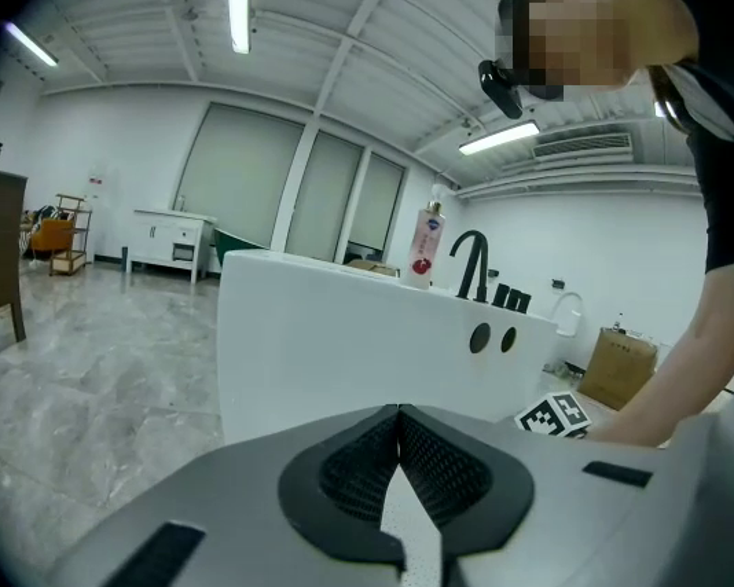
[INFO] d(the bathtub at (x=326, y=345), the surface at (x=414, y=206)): 381 cm.
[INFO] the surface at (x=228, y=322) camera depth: 33 cm.
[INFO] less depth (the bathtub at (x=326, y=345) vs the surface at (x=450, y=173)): The bathtub at (x=326, y=345).
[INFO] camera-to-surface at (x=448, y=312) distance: 52 cm.
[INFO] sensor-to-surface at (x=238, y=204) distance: 275 cm.
